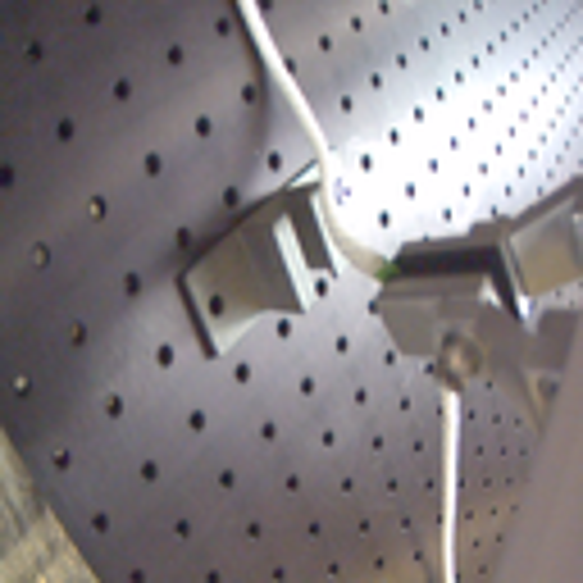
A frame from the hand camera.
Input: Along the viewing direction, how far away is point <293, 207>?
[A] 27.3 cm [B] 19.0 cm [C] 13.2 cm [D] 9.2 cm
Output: [B]
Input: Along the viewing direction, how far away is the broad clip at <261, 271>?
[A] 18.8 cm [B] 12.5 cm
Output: [A]
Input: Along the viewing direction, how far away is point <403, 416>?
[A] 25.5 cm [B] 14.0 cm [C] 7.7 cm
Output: [A]
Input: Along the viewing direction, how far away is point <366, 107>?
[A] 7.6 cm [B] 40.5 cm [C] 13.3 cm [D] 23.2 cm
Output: [D]
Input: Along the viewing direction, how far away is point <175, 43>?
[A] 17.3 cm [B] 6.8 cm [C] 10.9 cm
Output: [A]
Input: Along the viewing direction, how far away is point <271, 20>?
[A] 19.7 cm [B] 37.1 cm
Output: [A]
